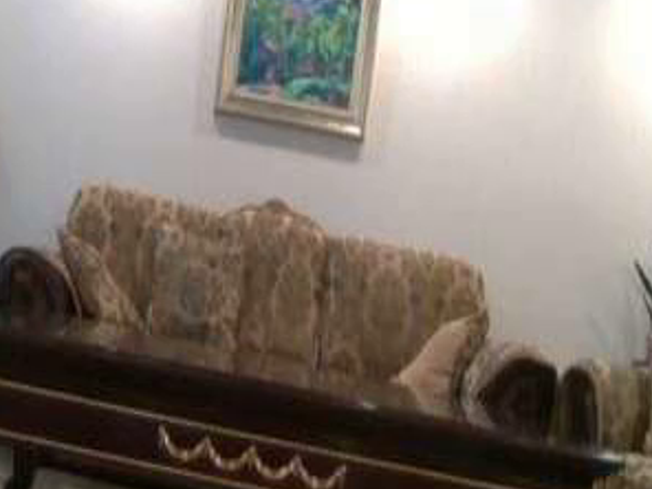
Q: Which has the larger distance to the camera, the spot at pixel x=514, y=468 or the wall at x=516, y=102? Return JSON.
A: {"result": "wall at x=516, y=102"}
